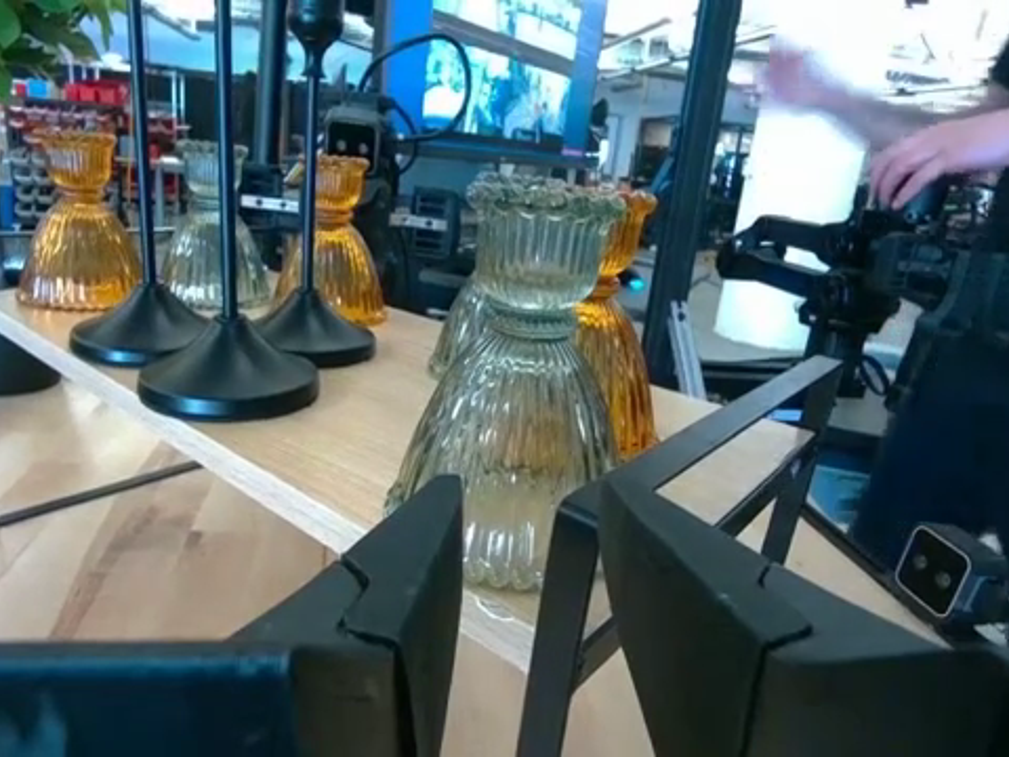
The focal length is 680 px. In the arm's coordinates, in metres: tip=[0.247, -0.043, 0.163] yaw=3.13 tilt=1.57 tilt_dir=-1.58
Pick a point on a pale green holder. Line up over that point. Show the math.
Pale green holder: at (518, 421)
Where the gripper would land: below the picture
Error right in the picture ~ 0.000 m
Error up in the picture ~ 0.049 m
Picture right, in the arm's axes = (cos(yaw), sin(yaw)) = (cos(3.13), sin(3.13)) = (-1.000, 0.012)
Picture up, in the arm's axes = (-sin(yaw), cos(yaw)) = (-0.012, -1.000)
Move = error right * picture right + error up * picture up = 0.000 * (-1.000, 0.012) + 0.049 * (-0.012, -1.000) = (-0.001, -0.049) m
Goal = tip + move = (0.247, -0.043) + (-0.001, -0.049) = (0.246, -0.092) m
Distance to move = sqrt((-0.001)**2 + (-0.049)**2) = 0.049 m
Lined up already (within 0.02 m)? 0.049 >= 0.02, so no
